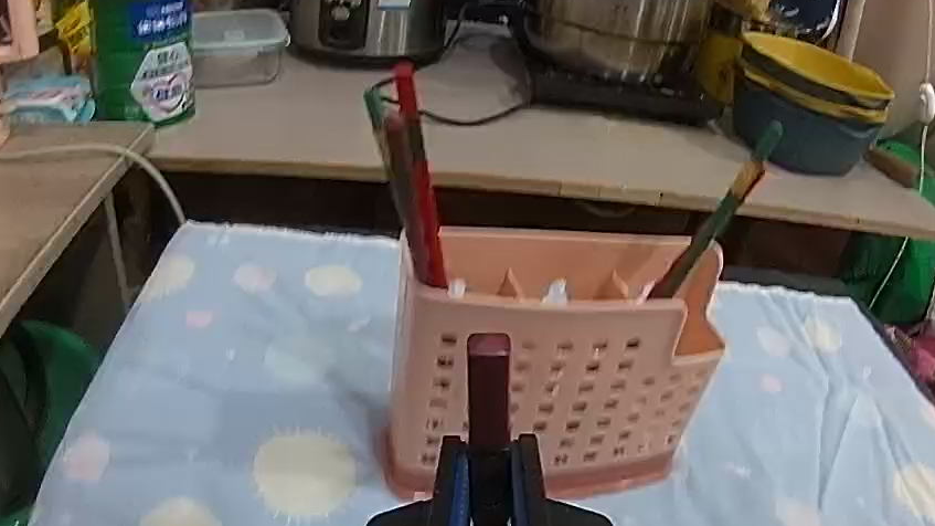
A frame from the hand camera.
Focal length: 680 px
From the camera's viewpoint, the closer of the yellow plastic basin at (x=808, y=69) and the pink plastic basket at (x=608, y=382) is the pink plastic basket.
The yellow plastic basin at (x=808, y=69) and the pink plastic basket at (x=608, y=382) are 82.5cm apart.
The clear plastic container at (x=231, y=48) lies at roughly 79.4cm from the camera.
